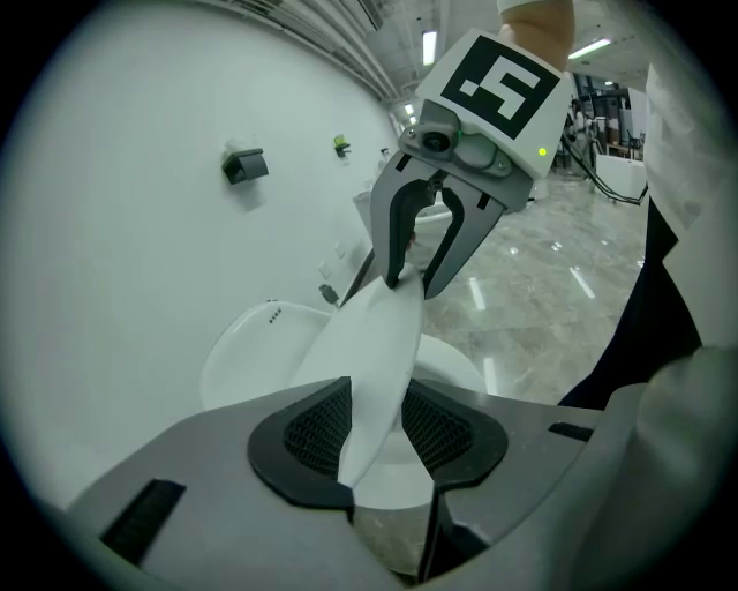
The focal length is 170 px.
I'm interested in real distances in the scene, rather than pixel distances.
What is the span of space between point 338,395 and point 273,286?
0.837 metres

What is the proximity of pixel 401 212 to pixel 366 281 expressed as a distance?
4.530 ft

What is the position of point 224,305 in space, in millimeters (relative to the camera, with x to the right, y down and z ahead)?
(-576, 46, 555)

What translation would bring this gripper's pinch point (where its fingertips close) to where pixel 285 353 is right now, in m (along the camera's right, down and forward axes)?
(-0.237, 0.105, 0.304)

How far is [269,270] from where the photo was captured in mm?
755

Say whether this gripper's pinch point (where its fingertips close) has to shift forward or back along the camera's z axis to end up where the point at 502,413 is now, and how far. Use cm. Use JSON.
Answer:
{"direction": "back", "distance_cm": 6.2}

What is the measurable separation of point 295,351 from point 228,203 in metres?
0.686

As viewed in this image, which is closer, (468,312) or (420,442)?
(420,442)

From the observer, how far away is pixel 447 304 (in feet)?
3.224

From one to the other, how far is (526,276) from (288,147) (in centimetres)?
171.4

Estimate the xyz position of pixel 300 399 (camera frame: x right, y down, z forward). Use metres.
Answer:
(-0.032, 0.046, 0.066)

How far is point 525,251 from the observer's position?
3.495ft

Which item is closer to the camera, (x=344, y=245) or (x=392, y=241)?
(x=392, y=241)

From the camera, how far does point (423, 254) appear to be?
4.222 ft

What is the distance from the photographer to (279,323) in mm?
434

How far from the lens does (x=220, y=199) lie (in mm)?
532

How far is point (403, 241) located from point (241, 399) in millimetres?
446

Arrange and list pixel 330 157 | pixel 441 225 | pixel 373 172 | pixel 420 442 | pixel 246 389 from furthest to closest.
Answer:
1. pixel 373 172
2. pixel 330 157
3. pixel 441 225
4. pixel 246 389
5. pixel 420 442

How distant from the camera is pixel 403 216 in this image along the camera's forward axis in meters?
0.146

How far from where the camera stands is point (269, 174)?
744mm

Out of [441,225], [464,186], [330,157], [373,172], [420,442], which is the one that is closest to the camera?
[420,442]

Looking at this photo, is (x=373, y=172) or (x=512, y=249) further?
(x=373, y=172)

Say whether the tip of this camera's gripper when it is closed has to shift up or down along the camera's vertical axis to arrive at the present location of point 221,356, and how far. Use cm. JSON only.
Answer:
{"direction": "down", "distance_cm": 8.7}

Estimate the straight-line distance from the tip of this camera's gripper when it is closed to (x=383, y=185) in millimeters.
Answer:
145

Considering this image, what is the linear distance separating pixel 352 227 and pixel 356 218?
0.173 meters

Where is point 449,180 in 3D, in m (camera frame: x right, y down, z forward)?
(0.058, -0.086, 0.114)

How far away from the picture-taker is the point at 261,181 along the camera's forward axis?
2.311ft
